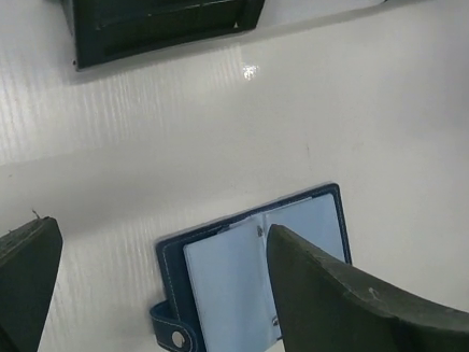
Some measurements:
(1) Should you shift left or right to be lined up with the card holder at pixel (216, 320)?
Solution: right
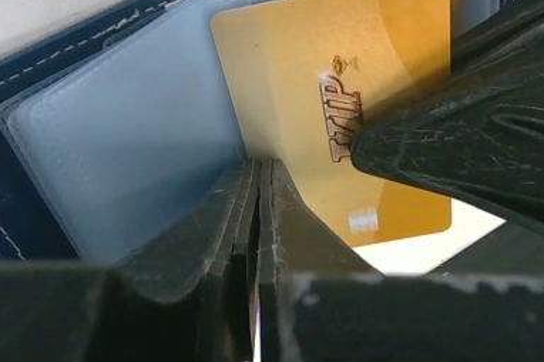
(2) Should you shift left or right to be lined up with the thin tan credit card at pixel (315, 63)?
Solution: right
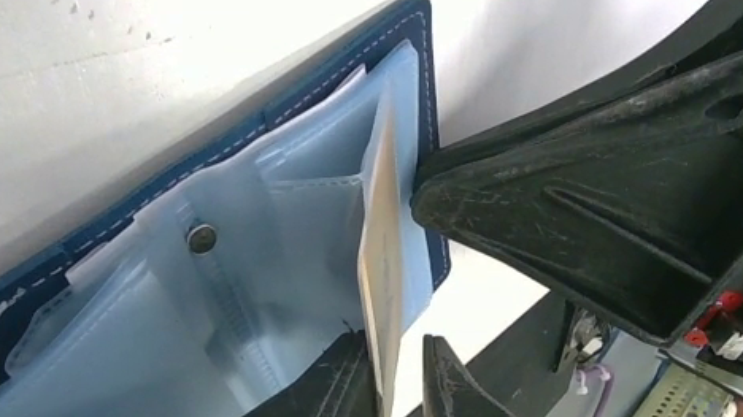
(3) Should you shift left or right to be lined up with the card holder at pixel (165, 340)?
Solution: left
